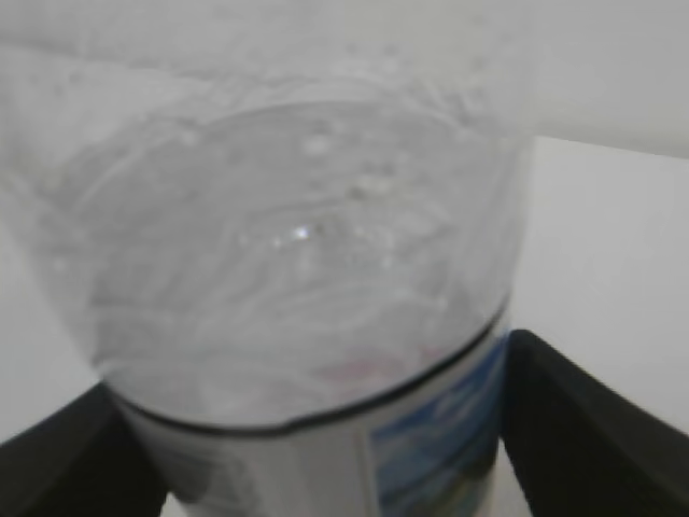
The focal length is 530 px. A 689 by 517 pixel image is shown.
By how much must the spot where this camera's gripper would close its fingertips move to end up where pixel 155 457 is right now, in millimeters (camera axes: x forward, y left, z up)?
(-22, 34, -15)

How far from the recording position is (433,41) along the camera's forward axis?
1.176ft

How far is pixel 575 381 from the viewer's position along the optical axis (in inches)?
3.63

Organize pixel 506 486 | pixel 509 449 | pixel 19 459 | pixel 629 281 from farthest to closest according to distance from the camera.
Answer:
pixel 629 281 > pixel 506 486 > pixel 509 449 > pixel 19 459

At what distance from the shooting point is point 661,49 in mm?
290

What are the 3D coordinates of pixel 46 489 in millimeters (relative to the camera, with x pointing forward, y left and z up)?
(65, 37, -30)

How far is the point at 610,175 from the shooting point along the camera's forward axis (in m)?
0.31

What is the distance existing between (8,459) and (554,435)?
0.08 meters

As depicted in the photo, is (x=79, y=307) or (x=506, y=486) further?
(x=79, y=307)

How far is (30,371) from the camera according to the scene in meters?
0.24

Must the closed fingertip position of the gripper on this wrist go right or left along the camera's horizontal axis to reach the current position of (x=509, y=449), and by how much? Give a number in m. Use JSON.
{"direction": "right", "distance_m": 0.036}

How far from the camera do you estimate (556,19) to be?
12.14 inches

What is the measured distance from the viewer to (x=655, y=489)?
6.3 cm

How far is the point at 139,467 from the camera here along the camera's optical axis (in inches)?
3.65

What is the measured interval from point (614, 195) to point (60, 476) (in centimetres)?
29.5

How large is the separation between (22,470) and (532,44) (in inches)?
13.19

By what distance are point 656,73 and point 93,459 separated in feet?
1.09

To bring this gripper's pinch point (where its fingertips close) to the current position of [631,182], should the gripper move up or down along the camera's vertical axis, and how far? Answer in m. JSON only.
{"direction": "up", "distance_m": 0.058}

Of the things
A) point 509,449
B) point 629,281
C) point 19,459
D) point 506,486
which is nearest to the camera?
point 19,459

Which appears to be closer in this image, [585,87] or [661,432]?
[661,432]

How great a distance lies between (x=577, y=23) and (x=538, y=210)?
0.11 m

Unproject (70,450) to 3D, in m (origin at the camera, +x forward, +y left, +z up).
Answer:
(0.074, 0.038, -0.029)

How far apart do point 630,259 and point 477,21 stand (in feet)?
0.58

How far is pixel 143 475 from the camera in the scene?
94 mm

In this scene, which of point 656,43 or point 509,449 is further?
point 656,43

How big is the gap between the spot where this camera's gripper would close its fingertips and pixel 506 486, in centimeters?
9.4

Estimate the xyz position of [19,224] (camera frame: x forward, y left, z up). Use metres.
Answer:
(0.331, 0.203, 0.009)
